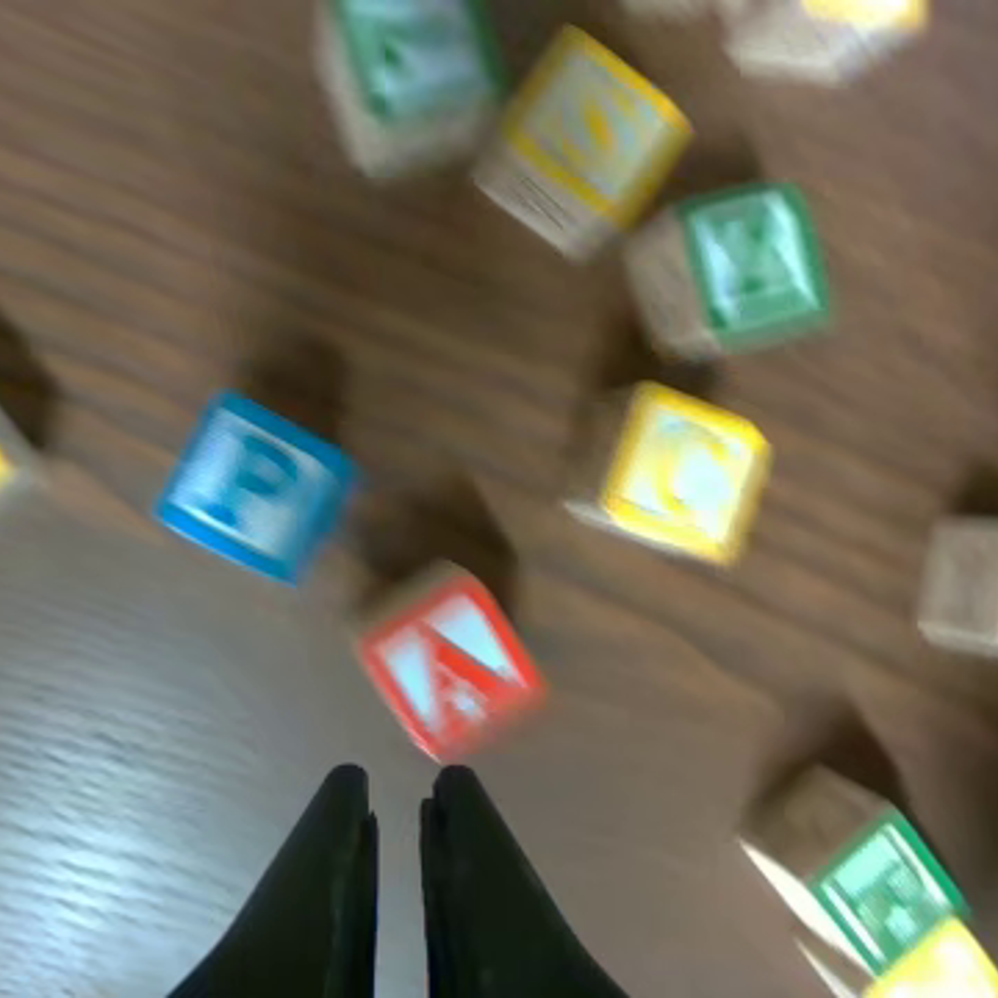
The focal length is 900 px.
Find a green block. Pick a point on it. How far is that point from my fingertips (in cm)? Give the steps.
Where the fingertips would meet: at (382, 818), depth ≈ 9.5 cm
Green block: at (747, 264), depth ≈ 19.6 cm
Forward = object depth - fingertip depth = 19.6 - 9.5 = 10.1 cm
Right of the fingertips ≈ 7.9 cm
Down from the fingertips ≈ -8.5 cm
Distance = √(forward² + right² + down²) = √(10.1² + 7.9² + (-8.5)²) = 15.4 cm
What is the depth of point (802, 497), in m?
0.231
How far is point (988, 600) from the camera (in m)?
0.212
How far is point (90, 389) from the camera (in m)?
0.209
